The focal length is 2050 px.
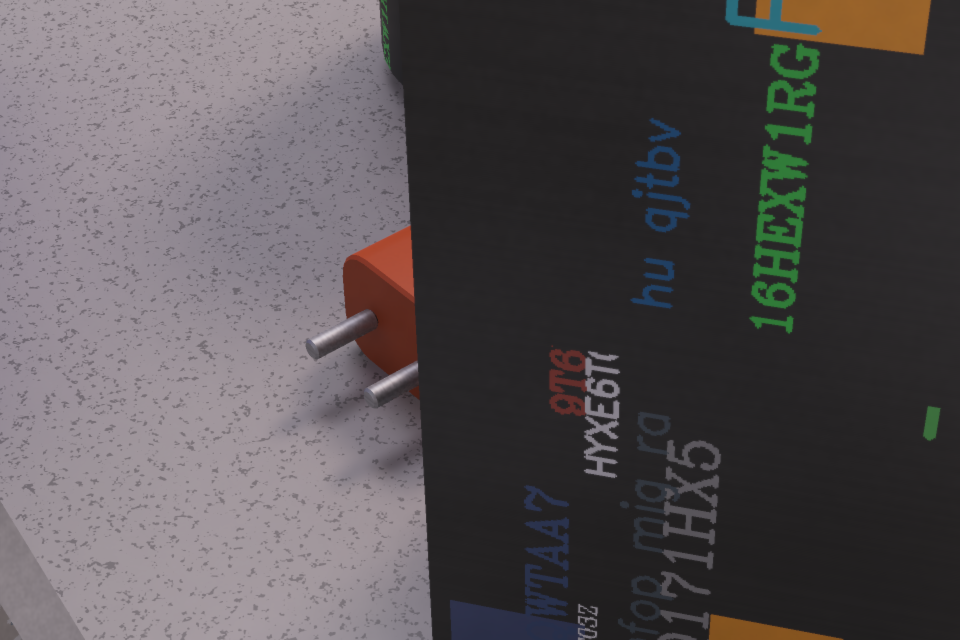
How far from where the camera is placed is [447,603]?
1.135ft

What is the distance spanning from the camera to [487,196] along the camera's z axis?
0.29 meters

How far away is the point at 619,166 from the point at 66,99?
0.816 feet

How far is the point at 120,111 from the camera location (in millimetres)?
491

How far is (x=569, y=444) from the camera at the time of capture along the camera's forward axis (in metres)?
0.32

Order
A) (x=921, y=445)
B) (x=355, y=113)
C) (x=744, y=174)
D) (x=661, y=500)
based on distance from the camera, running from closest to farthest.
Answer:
(x=744, y=174)
(x=921, y=445)
(x=661, y=500)
(x=355, y=113)

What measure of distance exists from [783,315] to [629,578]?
0.06 meters

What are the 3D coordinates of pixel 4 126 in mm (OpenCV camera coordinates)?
(-113, -46, 487)

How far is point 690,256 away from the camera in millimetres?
286

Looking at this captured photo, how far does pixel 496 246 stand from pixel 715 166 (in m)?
0.04

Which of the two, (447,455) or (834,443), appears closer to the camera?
(834,443)

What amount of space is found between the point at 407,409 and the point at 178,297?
6.2 centimetres

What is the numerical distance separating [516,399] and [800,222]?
5.7 cm

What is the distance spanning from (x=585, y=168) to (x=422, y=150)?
23 millimetres

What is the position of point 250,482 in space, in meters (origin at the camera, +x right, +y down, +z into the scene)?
(-0.044, 0.031, 0.392)

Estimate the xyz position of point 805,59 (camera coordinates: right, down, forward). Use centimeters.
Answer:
(4.1, -3.3, 26.1)

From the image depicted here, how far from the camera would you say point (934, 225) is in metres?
0.27

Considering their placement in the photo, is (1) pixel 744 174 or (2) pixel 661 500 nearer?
(1) pixel 744 174

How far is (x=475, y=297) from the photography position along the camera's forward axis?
30.1cm

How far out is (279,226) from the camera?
454 millimetres

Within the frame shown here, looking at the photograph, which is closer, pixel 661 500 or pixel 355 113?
pixel 661 500

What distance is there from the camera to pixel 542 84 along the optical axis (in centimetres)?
27.5

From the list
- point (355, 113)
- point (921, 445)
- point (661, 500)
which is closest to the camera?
point (921, 445)
